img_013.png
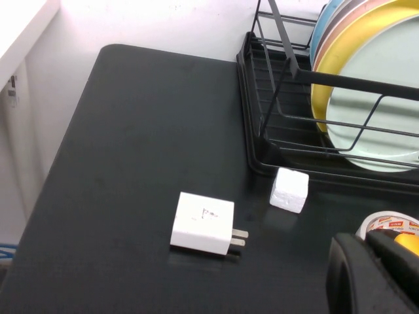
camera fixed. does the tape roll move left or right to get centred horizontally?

Left

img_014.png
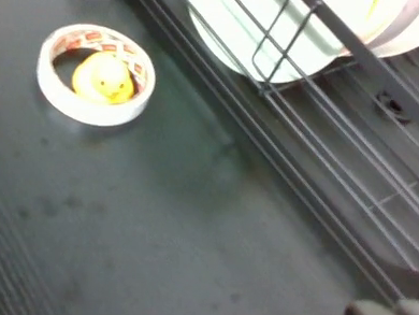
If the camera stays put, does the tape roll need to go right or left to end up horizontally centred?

Right

